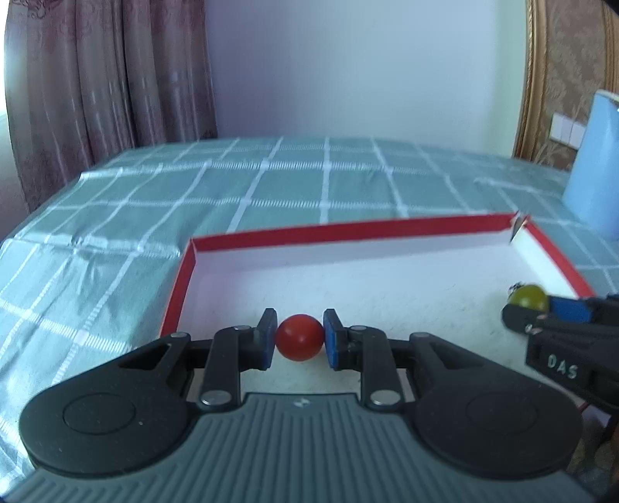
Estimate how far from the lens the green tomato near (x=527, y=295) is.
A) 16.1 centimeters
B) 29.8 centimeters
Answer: A
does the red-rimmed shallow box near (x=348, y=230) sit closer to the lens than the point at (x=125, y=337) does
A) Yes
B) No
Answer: B
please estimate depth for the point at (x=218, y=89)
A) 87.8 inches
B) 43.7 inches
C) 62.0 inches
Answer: B
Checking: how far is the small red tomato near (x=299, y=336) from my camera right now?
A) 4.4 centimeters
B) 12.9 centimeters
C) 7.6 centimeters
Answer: B
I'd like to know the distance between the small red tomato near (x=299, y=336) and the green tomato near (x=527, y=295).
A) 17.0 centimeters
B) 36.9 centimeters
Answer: A
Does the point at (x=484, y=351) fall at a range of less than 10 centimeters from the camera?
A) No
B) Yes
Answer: A
